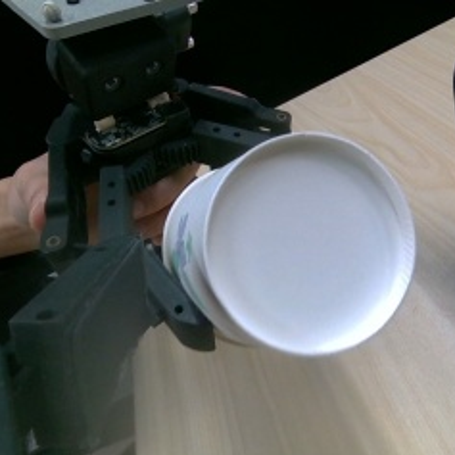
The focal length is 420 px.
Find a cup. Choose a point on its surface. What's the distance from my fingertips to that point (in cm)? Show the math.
Where the fingertips would meet: at (300, 254), depth ~ 11.2 cm
Cup: at (290, 246), depth ~ 9.9 cm
Forward = object depth - fingertip depth = 9.9 - 11.2 = -1.3 cm
Right of the fingertips ~ -0.3 cm
Down from the fingertips ~ -0.3 cm
Straight-line distance = sqrt(forward**2 + right**2 + down**2) = sqrt((-1.3)**2 + (-0.3)**2 + (-0.3)**2) = 1.4 cm
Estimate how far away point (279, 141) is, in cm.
9.5
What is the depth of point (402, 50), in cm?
45.9
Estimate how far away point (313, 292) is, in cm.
10.0
